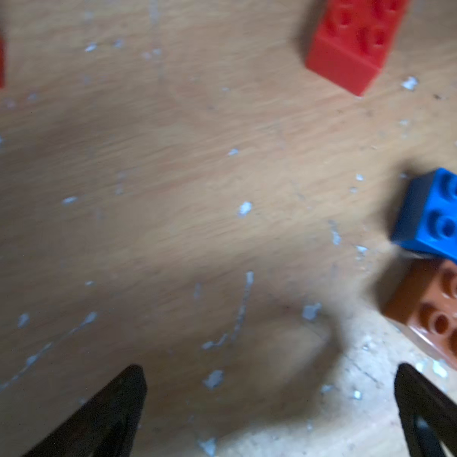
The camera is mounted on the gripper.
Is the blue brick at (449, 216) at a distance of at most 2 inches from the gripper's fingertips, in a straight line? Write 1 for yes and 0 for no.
0
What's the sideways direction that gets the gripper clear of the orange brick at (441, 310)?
left
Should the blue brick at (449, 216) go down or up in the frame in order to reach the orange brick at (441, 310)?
down
